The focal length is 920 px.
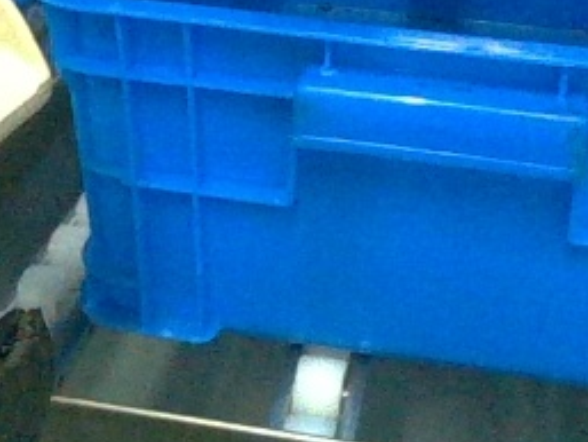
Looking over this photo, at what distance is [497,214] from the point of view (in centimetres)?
35.5

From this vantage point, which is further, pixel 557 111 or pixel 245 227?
pixel 245 227

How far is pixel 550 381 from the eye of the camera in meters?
0.406

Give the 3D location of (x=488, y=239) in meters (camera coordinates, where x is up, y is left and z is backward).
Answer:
(-0.007, -0.077, -0.363)

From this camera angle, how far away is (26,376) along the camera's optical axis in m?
0.096

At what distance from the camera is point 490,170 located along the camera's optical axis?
0.326m

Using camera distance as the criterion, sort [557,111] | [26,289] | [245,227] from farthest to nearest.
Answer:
[26,289] → [245,227] → [557,111]

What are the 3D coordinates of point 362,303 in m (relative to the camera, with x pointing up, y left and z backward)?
(-0.035, -0.030, -0.399)

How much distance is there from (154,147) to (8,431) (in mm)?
284

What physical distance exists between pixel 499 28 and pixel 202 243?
42.9cm

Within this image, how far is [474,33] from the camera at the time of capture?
73.7cm

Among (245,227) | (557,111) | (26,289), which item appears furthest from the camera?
(26,289)

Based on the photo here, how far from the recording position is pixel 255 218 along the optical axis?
381 mm

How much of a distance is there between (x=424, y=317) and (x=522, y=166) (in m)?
0.099

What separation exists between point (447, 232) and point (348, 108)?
0.072 m

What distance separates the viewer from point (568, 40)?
2.341 feet

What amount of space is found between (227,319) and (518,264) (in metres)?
0.133

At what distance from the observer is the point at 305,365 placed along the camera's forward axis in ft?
1.386

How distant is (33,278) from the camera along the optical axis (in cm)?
47.4

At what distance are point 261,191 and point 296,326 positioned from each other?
0.245 ft

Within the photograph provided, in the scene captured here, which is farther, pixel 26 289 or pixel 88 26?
pixel 26 289

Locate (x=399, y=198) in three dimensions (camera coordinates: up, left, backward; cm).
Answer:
(0.9, -4.1, -36.0)
